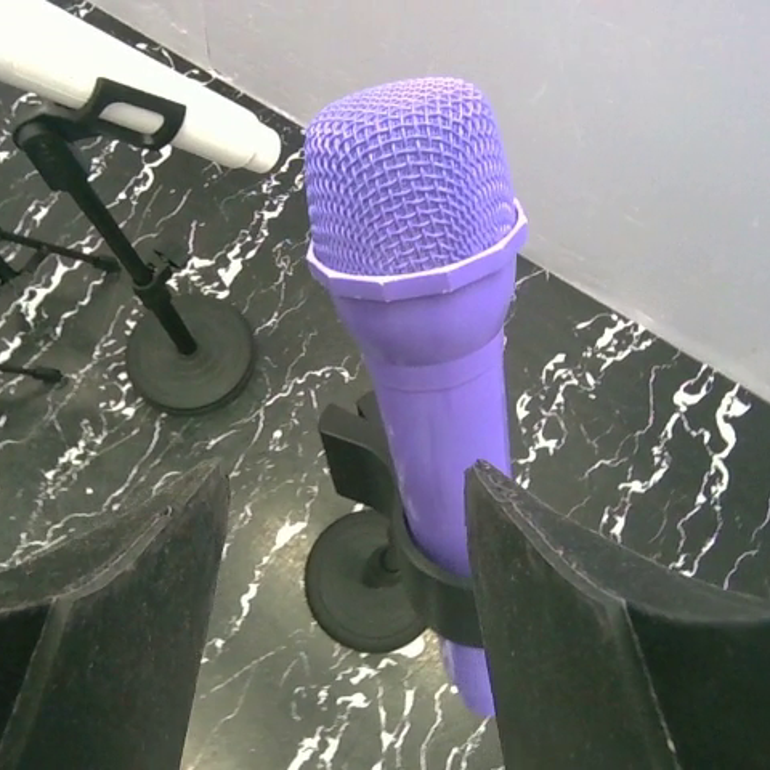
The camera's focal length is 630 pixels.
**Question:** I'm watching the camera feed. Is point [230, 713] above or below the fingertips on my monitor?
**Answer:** below

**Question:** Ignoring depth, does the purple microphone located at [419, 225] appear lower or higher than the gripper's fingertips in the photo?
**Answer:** higher

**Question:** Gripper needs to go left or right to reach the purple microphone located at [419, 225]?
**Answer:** right

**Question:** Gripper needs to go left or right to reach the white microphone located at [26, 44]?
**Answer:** left

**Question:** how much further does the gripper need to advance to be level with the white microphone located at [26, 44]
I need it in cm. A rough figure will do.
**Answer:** approximately 17 cm

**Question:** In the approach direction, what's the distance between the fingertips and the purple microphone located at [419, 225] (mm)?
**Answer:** approximately 21 mm

